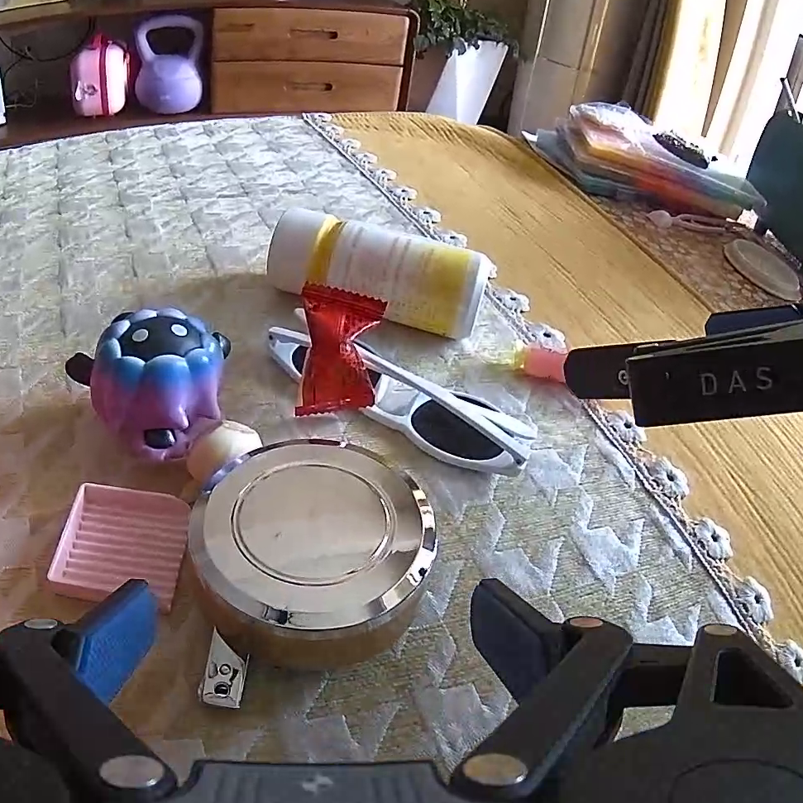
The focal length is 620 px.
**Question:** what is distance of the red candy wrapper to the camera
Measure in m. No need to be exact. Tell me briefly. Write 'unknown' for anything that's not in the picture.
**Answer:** Somewhere near 0.24 m.

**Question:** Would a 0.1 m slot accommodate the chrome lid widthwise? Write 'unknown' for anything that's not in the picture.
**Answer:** Yes

